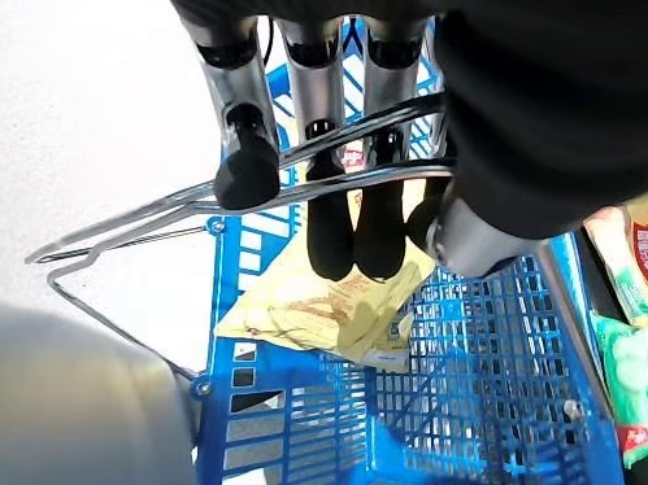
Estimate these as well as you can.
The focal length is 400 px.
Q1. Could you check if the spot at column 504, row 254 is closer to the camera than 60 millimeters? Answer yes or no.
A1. no

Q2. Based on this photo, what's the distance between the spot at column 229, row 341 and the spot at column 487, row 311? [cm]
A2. 27.8

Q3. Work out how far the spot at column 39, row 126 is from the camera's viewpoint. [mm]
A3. 830

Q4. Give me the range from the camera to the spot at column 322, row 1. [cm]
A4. 7.1

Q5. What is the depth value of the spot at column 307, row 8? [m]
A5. 0.073

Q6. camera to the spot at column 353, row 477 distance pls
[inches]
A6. 16.9

